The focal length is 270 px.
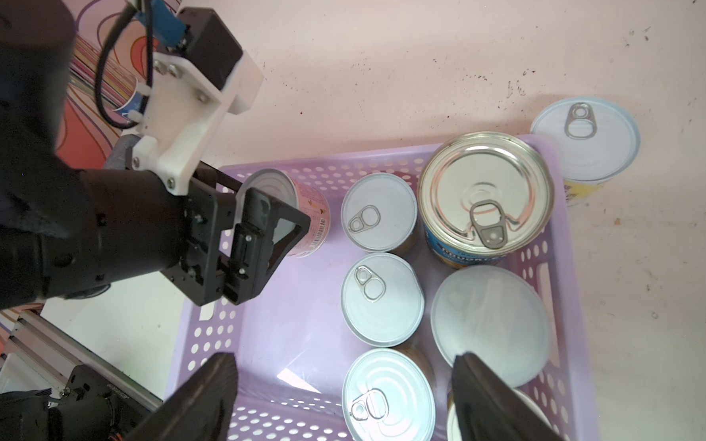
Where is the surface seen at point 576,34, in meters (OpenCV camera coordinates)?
(0.263, -0.204, 0.315)

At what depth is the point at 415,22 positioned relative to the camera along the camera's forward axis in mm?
389

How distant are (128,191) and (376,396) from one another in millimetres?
220

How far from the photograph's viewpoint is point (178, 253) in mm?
158

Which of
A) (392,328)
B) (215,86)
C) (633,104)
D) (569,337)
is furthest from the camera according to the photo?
(633,104)

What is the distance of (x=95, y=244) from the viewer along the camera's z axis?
121 millimetres

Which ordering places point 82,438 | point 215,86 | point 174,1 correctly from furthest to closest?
point 174,1, point 82,438, point 215,86

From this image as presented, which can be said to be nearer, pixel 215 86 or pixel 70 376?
pixel 215 86

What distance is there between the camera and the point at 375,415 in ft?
0.724

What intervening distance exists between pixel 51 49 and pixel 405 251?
0.257m

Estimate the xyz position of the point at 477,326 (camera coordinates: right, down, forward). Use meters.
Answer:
(0.088, 0.070, 0.192)

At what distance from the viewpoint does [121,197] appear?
0.427 feet

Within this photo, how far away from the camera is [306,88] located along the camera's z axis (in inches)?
16.45

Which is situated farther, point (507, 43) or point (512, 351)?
point (507, 43)

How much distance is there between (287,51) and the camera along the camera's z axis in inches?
17.84

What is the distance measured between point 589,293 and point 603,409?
8.7cm

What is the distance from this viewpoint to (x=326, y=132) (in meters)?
0.384

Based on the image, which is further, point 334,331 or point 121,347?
point 121,347

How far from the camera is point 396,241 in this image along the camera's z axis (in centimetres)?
25.2

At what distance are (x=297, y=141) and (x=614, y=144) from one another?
13.74 inches

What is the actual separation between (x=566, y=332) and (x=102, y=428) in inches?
20.29

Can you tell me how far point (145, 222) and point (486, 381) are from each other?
0.163m

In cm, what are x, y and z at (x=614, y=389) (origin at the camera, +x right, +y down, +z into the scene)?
(21.7, 13.1, 22.8)
